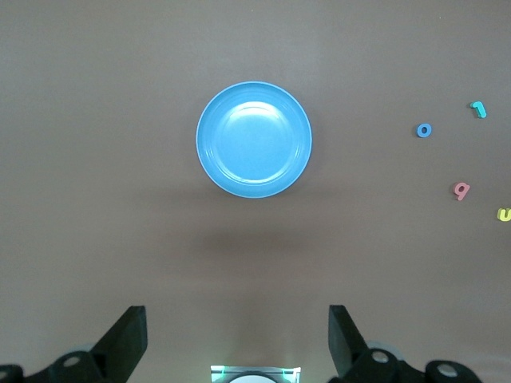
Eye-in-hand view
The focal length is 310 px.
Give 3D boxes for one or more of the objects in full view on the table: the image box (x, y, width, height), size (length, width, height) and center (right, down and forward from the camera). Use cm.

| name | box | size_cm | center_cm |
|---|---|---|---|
| blue plate | [196, 81, 116, 117] | [19.3, 19.2, 1.9] | [-0.3, -8.8, 54.3] |

